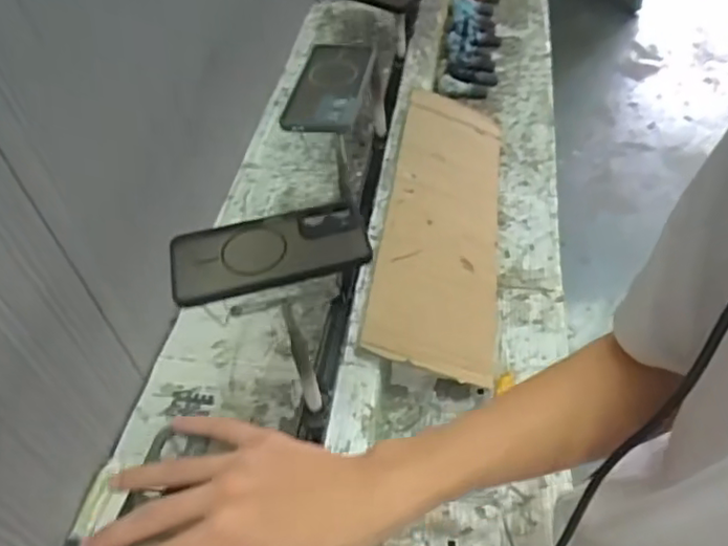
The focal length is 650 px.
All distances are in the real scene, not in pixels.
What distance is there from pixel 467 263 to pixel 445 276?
0.164 ft

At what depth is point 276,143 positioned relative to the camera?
1117 mm

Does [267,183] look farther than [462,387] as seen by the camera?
Yes

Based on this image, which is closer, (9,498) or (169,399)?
(9,498)

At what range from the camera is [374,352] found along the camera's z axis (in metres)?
0.805

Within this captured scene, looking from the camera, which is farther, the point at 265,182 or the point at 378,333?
the point at 265,182

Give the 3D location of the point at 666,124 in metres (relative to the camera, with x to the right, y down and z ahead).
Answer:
(1.175, -0.577, 2.416)

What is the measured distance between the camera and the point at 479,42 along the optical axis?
1.363 metres

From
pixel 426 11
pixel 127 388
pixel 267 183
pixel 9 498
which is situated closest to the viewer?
pixel 9 498

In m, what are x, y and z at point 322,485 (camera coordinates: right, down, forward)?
(-0.024, 0.125, 0.396)

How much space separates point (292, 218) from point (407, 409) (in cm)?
36.9

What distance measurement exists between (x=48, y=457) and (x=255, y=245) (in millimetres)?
299

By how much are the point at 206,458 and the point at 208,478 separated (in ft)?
0.048

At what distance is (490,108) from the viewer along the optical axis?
1257mm

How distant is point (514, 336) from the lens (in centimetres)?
90.3

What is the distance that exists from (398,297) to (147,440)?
34.0 centimetres

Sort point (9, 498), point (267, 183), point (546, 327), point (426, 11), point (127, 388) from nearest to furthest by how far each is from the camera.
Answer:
point (9, 498) < point (127, 388) < point (546, 327) < point (267, 183) < point (426, 11)

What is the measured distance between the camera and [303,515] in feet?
1.263

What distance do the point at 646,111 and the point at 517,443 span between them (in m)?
2.409

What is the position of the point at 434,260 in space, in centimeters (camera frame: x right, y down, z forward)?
(10.1, -1.8, 92.9)

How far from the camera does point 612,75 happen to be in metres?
2.516

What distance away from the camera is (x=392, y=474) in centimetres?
40.1

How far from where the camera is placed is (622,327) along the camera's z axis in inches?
16.04
